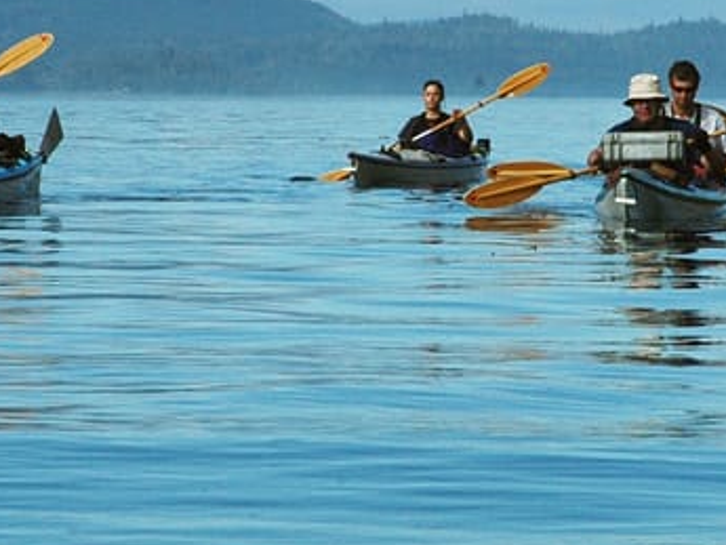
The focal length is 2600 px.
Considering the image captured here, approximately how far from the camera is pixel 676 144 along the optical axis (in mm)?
30747

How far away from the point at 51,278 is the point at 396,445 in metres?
12.3

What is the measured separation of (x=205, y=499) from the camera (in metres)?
11.8

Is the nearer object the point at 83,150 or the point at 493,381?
the point at 493,381

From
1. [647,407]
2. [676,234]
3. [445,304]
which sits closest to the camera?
[647,407]

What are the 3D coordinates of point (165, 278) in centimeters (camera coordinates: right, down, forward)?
(-196, 6, 2593)

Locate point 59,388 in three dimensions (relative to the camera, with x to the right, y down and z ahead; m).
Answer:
(-1.87, 0.71, 16.20)

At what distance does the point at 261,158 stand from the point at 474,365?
51525mm

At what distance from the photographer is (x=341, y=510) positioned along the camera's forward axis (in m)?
11.5

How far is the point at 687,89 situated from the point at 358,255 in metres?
4.86

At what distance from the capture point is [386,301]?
75.8ft

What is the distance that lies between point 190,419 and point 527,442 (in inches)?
81.0

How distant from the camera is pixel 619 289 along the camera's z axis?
24.1 metres

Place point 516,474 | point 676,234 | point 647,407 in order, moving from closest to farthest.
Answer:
point 516,474 < point 647,407 < point 676,234

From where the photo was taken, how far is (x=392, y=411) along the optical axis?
49.5 feet

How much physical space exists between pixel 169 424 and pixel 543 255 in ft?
48.6

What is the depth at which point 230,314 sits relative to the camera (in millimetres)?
21801

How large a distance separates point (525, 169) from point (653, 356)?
16332 millimetres

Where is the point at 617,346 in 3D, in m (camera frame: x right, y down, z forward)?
(1.86, 0.54, 18.91)

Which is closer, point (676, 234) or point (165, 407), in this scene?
point (165, 407)

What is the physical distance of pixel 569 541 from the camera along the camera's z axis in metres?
10.6

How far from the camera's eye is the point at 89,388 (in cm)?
1624

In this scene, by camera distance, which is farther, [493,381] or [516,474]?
[493,381]
